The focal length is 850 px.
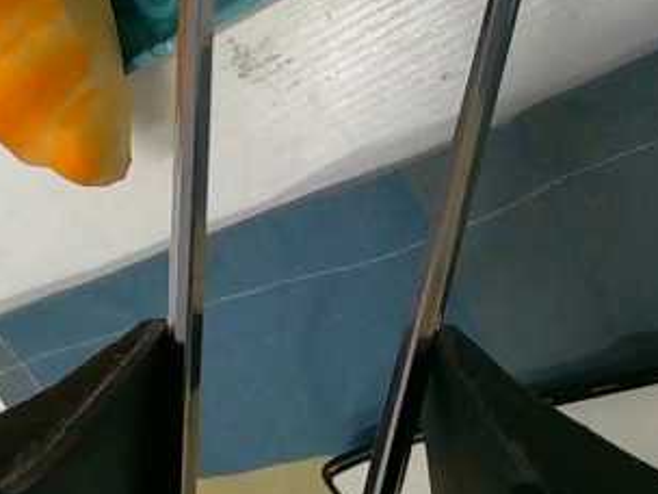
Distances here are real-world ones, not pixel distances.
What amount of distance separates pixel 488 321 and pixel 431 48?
77mm

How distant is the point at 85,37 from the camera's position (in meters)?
0.224

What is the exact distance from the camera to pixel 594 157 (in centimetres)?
21.4

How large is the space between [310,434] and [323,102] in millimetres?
110

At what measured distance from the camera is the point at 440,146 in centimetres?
22.9

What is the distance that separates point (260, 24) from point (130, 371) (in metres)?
0.145

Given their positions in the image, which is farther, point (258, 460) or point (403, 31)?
point (258, 460)

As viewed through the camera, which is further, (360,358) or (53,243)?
(53,243)

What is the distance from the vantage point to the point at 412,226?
23.6 cm

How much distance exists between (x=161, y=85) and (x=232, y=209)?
0.043 meters

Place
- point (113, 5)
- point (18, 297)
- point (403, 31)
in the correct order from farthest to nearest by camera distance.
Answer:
point (18, 297)
point (113, 5)
point (403, 31)

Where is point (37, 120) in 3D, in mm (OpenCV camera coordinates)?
(-77, -34, 223)

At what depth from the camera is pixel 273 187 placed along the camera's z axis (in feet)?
0.838

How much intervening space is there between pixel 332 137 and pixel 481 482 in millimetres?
163

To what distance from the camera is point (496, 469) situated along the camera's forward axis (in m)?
0.085

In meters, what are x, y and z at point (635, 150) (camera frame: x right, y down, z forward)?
(0.076, -0.024, 0.210)

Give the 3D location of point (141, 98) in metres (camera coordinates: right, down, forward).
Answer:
(-0.058, -0.046, 0.261)

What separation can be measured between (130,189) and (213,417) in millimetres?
83

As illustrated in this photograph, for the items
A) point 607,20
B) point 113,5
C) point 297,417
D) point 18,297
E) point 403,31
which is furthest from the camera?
point 18,297

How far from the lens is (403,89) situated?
22.9 centimetres

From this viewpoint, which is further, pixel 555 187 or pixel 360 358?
pixel 360 358

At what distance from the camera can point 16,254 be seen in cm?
30.6

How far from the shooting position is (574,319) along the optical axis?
23.0cm
